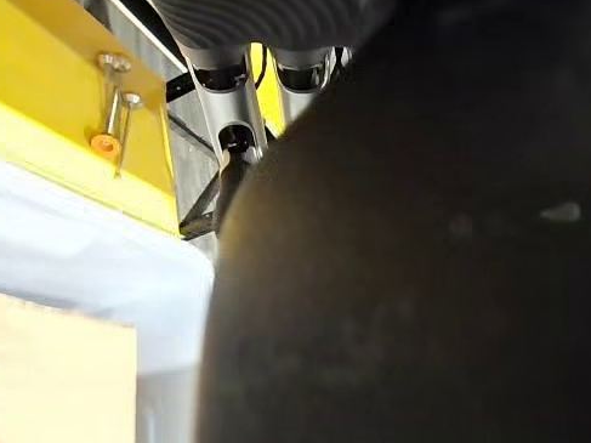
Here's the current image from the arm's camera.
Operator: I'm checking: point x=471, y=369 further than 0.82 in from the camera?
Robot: yes
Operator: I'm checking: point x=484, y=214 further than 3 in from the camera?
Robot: no
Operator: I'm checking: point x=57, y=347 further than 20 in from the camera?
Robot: no
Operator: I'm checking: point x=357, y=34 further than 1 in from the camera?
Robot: yes
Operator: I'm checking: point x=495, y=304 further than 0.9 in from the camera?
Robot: yes
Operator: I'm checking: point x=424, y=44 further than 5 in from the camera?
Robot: no
